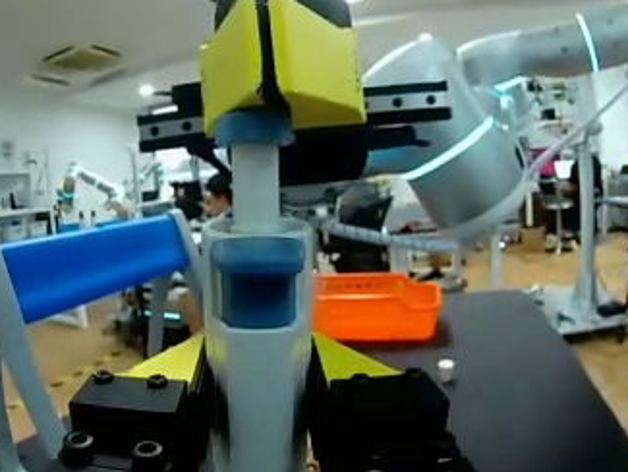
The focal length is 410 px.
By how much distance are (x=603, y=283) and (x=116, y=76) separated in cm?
556.6

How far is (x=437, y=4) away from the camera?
351.7 cm

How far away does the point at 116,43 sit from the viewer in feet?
11.348

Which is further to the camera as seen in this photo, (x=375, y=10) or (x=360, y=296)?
(x=375, y=10)

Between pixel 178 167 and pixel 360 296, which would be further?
pixel 178 167

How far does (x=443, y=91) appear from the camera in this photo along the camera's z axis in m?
0.162

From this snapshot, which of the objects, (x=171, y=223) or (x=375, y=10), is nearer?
(x=171, y=223)

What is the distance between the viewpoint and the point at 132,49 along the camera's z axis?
368.6 centimetres

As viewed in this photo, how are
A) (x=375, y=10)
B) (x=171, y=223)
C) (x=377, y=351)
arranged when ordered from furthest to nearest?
(x=375, y=10) → (x=377, y=351) → (x=171, y=223)

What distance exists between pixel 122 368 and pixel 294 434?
2.556 m

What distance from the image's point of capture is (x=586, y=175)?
2.147 m

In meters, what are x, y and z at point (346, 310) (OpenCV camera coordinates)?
(0.060, 0.132, 0.721)

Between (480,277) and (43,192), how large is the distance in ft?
16.423

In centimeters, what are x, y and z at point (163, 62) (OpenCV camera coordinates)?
(-170.6, -197.6, 418.7)

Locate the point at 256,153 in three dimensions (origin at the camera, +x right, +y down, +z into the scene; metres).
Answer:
(-0.013, -0.019, 0.094)

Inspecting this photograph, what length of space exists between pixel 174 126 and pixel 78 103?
5.992 metres

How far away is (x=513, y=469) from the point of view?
1.095 feet

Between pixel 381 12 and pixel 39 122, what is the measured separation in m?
4.371

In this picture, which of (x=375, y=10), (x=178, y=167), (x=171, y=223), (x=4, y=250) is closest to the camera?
(x=4, y=250)

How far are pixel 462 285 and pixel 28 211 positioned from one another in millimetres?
4562

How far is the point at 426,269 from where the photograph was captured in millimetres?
3906

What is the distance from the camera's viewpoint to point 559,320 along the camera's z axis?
212.9 centimetres

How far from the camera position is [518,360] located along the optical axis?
1.844 feet
